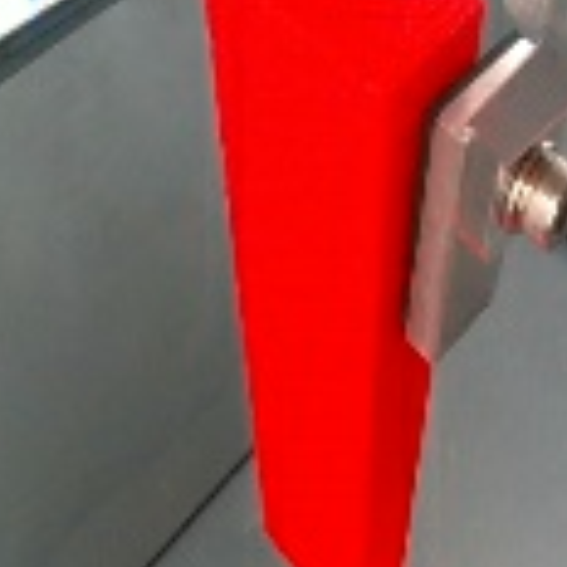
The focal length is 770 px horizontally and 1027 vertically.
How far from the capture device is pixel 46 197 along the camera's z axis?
0.414 m

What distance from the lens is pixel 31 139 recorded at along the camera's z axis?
0.413m

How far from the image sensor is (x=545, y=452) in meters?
0.474

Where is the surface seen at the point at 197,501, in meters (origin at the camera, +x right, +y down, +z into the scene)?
(-0.050, 0.097, 0.450)

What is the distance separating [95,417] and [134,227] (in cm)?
8.3

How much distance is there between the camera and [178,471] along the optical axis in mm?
444

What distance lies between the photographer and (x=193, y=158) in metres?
0.460

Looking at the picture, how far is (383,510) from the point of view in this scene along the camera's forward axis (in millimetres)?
193

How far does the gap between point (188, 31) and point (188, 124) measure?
0.134 feet

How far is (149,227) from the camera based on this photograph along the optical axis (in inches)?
17.46

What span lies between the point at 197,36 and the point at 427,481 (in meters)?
0.244

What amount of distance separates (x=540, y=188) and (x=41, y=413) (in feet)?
1.130

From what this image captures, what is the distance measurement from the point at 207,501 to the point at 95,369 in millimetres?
94

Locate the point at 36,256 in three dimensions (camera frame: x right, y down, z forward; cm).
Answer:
(-13.0, -1.0, 41.0)

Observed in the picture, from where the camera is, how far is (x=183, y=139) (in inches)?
18.02

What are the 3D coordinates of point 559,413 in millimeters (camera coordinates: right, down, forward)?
(180, 63, 489)

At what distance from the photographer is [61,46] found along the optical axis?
425 millimetres
